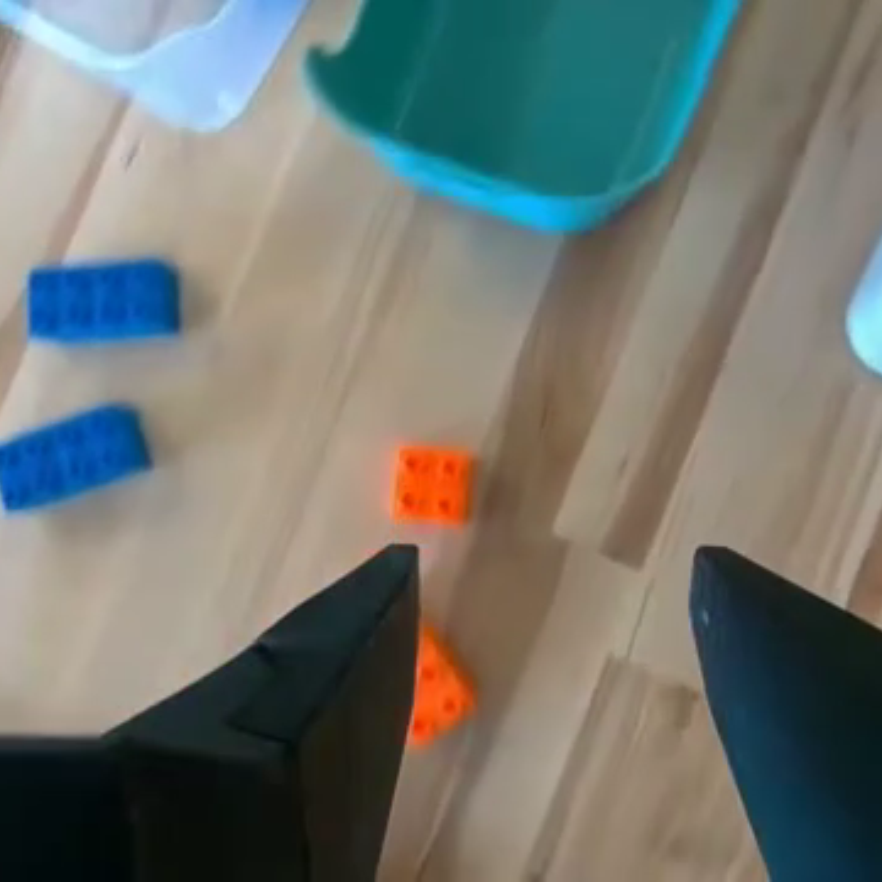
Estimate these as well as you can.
Can you tell how far the blue brick @ (60, 461) is from the camera?
Answer:
0.354 m.
Is the blue brick @ (60, 461) right of the gripper or left of it?
Answer:
Left.
In the end effector's frame, where vertically is the teal bin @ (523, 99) compared with the gripper's line of pointing?
Answer:
Up: 0.082 m.
Would the hand remain short of the teal bin following a 0.2 m forward move along its axis? True or false?
Answer:
True.
is the orange-red block @ (429, 466) more right than the gripper fingers
True or false?
Answer:
False.
Going 0.3 m along the direction the fingers point: short of the orange-red block @ (429, 466) still? True or false?
Answer:
False.
